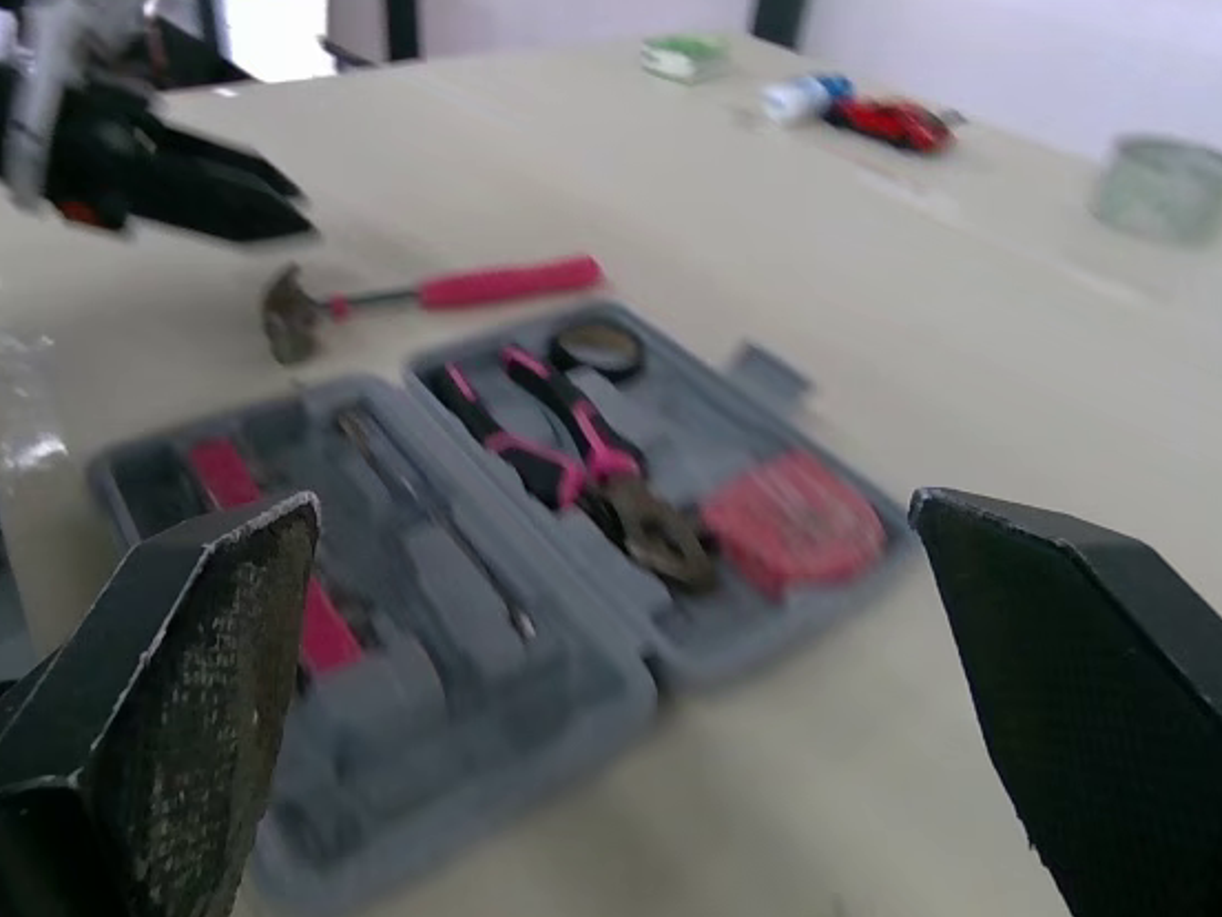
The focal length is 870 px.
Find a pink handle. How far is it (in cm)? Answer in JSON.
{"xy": [574, 273], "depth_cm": 46.4}
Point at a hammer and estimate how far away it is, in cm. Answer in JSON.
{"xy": [295, 313], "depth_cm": 42.2}
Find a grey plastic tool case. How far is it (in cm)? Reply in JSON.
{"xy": [384, 787], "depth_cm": 23.7}
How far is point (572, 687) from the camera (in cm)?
26.1
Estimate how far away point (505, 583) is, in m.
0.289
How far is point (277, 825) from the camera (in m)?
0.222
